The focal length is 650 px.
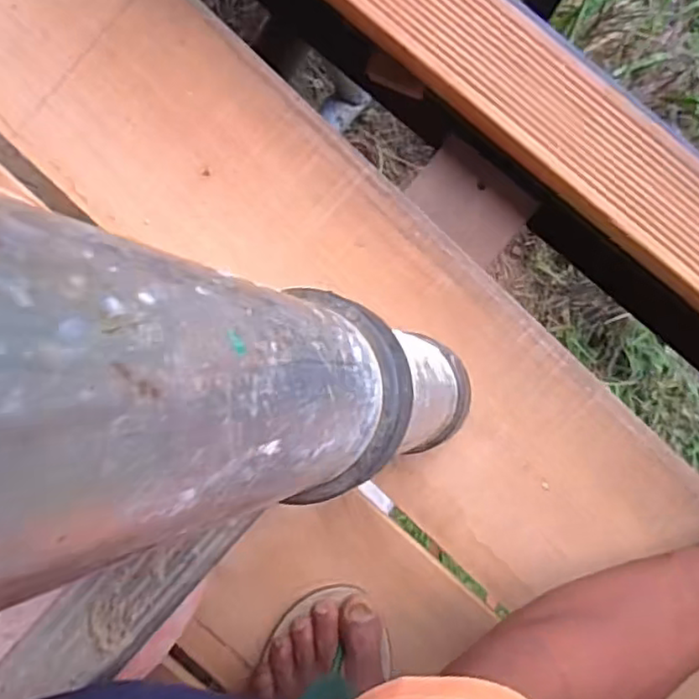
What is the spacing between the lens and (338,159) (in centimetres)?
49.6

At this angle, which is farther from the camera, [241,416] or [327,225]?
[327,225]

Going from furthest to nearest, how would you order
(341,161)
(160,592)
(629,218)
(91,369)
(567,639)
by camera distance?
(341,161)
(629,218)
(567,639)
(160,592)
(91,369)

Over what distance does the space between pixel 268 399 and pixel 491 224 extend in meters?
0.380

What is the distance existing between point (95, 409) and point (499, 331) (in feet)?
1.376

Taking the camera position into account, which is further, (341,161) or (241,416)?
(341,161)

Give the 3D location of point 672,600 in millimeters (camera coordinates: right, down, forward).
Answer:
(186, 143, 366)

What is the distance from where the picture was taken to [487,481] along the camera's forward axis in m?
0.507

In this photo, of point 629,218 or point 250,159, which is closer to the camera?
point 629,218

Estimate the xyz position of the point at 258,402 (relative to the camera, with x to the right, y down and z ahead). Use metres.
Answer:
(-0.021, 0.012, 0.158)

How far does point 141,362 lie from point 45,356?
0.070 feet

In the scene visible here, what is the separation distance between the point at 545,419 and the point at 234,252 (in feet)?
0.901

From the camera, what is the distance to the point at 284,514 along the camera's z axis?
53.0cm

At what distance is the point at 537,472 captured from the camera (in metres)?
0.501

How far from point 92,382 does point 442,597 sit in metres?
0.463

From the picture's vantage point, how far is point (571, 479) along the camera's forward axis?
497 millimetres

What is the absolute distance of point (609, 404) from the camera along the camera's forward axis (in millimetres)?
487

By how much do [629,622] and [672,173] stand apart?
11.35 inches

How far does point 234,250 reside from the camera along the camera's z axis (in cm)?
51.5

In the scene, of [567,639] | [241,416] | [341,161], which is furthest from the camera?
[341,161]

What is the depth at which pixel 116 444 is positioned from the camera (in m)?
0.112

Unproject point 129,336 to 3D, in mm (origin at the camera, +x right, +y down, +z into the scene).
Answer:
(-37, -3, 115)

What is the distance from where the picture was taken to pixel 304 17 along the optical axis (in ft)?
2.353
